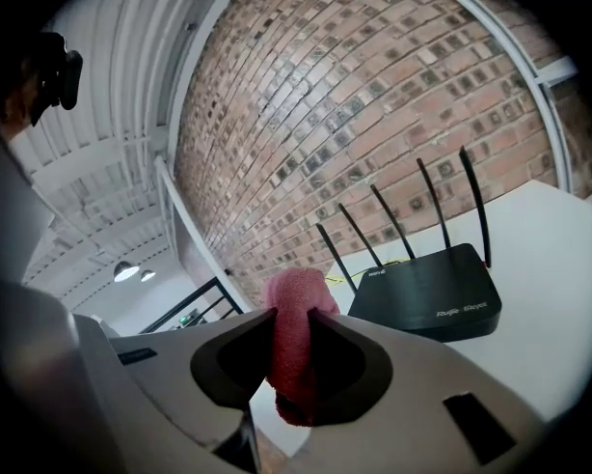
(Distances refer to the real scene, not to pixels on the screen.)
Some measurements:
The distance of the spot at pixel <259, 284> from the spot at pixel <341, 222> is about 1.01 metres.
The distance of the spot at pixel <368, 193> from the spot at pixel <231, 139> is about 0.77 metres.
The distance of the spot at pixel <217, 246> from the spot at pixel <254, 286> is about 0.61 metres.
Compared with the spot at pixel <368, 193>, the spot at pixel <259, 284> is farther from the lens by 0.82 metres.
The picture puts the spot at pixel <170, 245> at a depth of 3.58 metres.
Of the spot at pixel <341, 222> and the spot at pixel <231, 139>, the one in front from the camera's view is the spot at pixel <341, 222>.
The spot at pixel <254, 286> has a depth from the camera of 1.39 metres.
